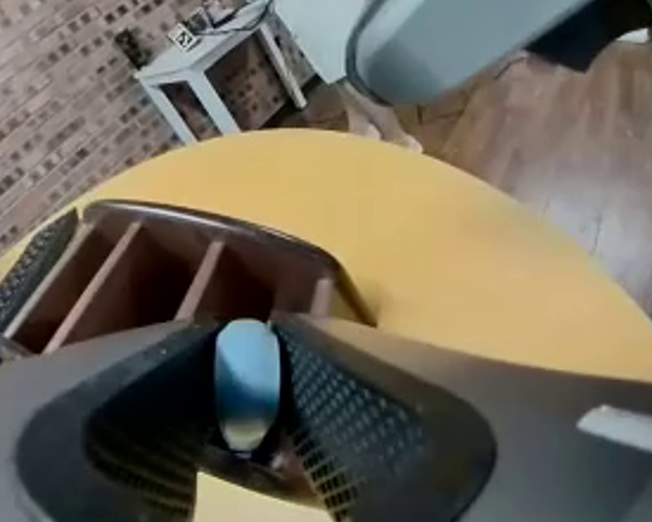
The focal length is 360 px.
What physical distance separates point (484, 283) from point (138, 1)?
182.1cm

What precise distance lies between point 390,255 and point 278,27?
2079 mm

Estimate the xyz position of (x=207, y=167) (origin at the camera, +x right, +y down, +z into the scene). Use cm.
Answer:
(-15.0, -11.6, 42.8)

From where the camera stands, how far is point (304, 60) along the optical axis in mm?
2029

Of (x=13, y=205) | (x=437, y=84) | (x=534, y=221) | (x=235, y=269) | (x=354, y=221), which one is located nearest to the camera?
(x=437, y=84)

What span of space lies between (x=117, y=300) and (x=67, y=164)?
1.588 metres

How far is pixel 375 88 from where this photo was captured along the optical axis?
8.6 cm

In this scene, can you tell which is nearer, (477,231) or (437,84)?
(437,84)

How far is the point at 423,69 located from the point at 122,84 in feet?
5.690

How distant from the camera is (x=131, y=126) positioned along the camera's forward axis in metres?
1.436

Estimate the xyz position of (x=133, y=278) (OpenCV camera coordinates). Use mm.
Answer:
(-100, 14, 177)

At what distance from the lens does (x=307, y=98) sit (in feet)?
6.995

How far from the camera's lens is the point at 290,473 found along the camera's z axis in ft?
0.447

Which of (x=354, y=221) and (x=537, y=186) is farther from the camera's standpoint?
(x=537, y=186)

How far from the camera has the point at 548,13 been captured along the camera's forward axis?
0.193ft

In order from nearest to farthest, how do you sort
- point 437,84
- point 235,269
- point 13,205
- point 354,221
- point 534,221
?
point 437,84
point 235,269
point 534,221
point 354,221
point 13,205

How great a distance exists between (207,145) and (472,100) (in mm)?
1492

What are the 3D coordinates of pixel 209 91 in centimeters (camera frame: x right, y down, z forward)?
(-40.0, -58.8, 110.8)

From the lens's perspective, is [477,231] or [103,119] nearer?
[477,231]

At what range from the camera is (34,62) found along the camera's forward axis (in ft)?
3.302

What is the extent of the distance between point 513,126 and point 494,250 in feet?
4.732

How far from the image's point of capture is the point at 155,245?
0.185 m

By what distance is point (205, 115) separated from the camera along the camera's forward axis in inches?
66.24
